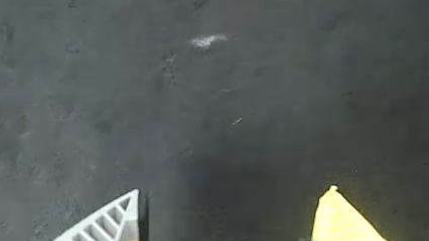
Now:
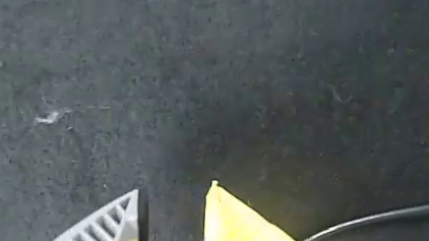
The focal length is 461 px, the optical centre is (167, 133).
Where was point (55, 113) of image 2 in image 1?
[207, 40]
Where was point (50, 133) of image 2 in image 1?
[196, 59]
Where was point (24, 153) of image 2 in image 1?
[167, 72]
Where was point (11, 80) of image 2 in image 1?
[173, 0]
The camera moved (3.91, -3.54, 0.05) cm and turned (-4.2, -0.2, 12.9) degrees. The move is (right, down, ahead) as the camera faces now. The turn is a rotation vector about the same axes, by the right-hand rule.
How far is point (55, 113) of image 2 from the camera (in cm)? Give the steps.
Same point in image 1: (207, 40)
Lens distortion: small
Without the rotation = (207, 40) rotated by (4.2, 0.2, -12.9) degrees = (183, -2)
Parallax in x = 183 − 55 = 128 px
Pixels from centre = 183 − 167 = 16 px
Depth = (focal length × move right − pixels from centre × move ahead) / parallax = (461 × 3.91 − 16 × 0.05) / 128 = (1802.51 − 0.8) / 128 = 1801.71 / 128 = 14.1 cm
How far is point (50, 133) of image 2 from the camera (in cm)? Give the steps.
Same point in image 1: (196, 59)
Lens distortion: small
Without the rotation = (196, 59) rotated by (4.2, 0.2, -12.9) degrees = (177, 19)
Parallax in x = 177 − 50 = 127 px
Pixels from centre = 177 − 167 = 10 px
Depth = (focal length × move right − pixels from centre × move ahead) / parallax = (461 × 3.91 − 10 × 0.05) / 127 = (1802.51 − 0.5) / 127 = 1802.01 / 127 = 14.2 cm
